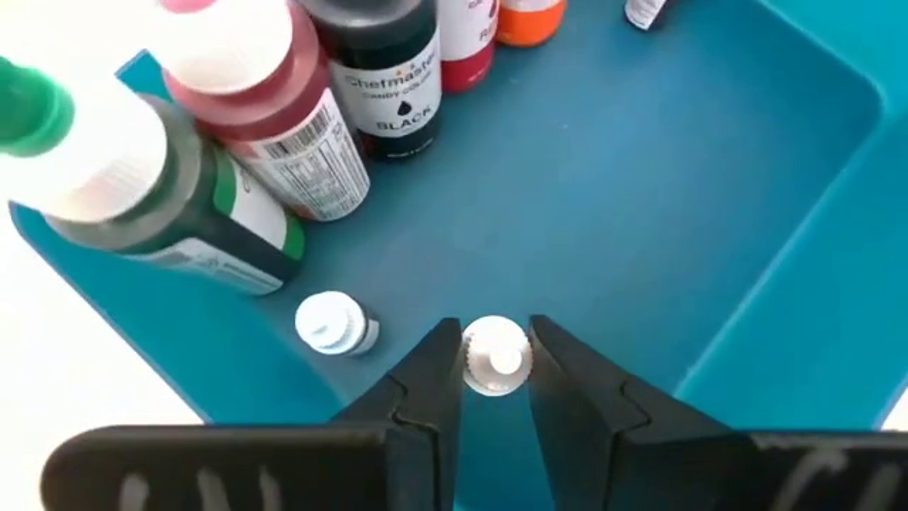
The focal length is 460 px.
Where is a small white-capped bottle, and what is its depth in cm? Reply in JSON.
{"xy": [495, 354], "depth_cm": 9.3}
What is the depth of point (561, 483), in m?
0.079
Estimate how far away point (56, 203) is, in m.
0.078
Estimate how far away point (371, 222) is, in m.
0.171
